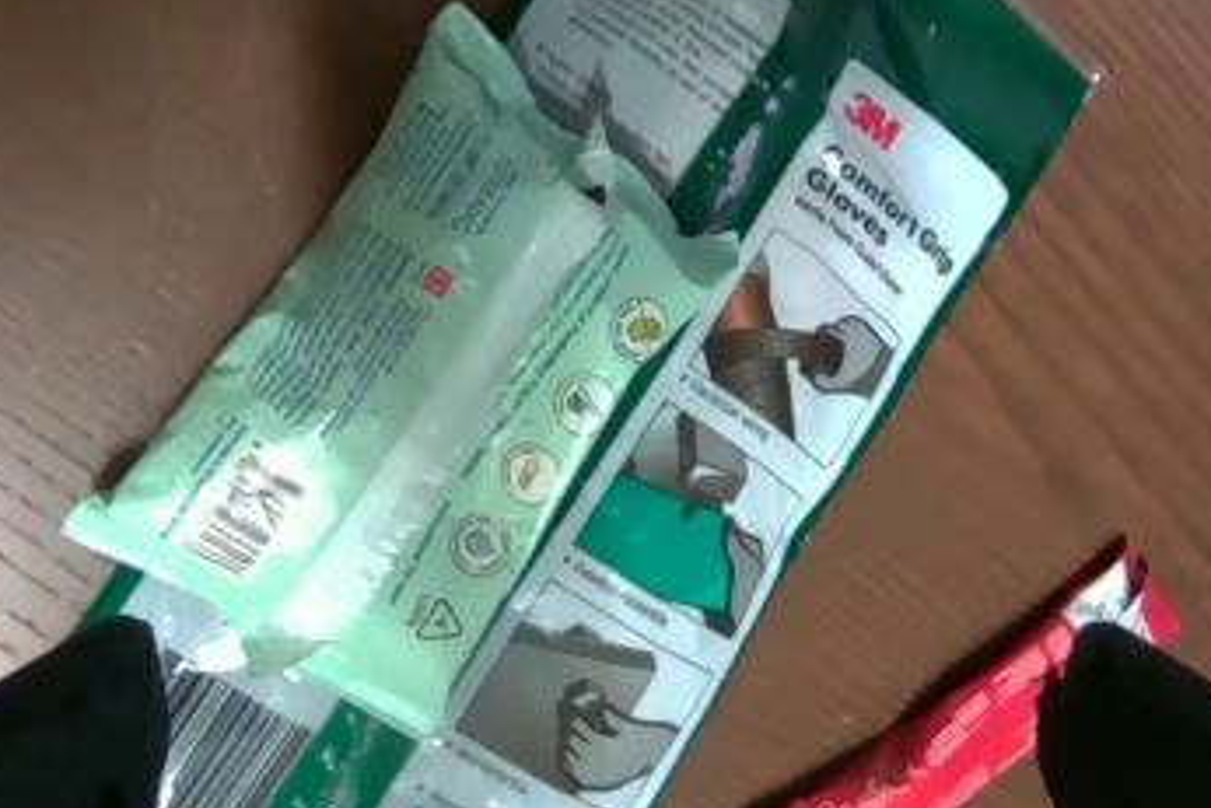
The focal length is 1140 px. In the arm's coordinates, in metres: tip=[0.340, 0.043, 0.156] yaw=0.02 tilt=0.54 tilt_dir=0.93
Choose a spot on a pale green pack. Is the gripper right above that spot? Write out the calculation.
Pale green pack: pixel (348, 484)
Where the gripper would land: (357, 433)
Error right in the image ≈ -0.001 m
Error up in the image ≈ -0.009 m
Image right, in the arm's axes = (cos(yaw), sin(yaw)) = (cos(0.02), sin(0.02)) = (1.000, 0.020)
Image up, in the arm's axes = (-sin(yaw), cos(yaw)) = (-0.020, 1.000)
Move = error right × image right + error up × image up = -0.001 × (1.000, 0.020) + (-0.009) × (-0.020, 1.000) = (-0.001, -0.009) m
Target = tip + move = (0.340, 0.043) + (-0.001, -0.009) = (0.339, 0.034) m
Length of the move = √((-0.001)² + (-0.009)²) = 0.009 m
Lined up (within 0.02 m)? 0.009 < 0.02, so yes
